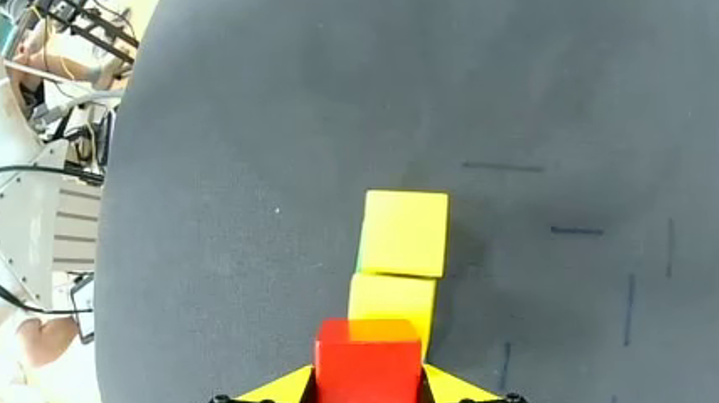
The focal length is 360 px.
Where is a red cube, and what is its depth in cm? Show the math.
Pixel: (367, 366)
Opposite edges: (314, 376), (422, 376)
Size in the image = 422 - 314 = 108 px
Actual size ≈ 3.0 cm
Depth = focal length · actual size / size in the image = 360 · 3.0 / 108 = 10.0 cm
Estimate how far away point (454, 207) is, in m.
0.212
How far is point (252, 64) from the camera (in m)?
0.250
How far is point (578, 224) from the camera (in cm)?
19.5
